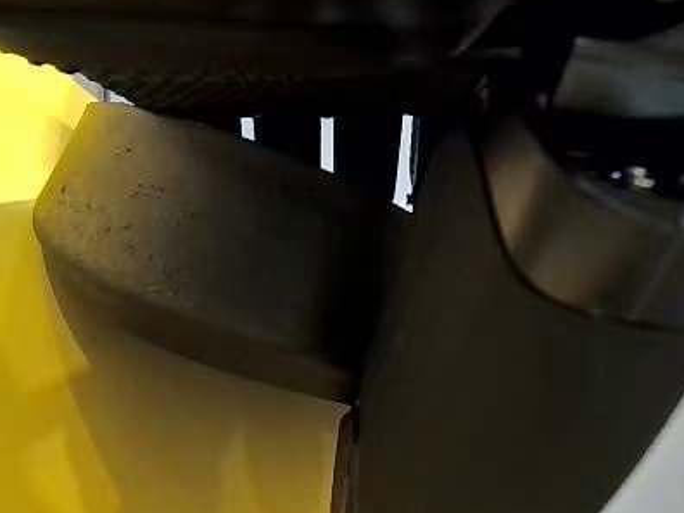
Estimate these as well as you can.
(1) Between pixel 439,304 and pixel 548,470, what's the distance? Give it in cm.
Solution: Straight line: 2.6 cm.
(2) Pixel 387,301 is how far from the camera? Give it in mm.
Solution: 77 mm, roughly.
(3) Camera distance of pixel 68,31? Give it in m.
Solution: That's 0.053 m.
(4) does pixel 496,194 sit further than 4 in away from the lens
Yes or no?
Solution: no
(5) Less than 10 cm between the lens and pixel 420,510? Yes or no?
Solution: yes
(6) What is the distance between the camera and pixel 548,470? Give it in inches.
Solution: I'd say 2.7 in.
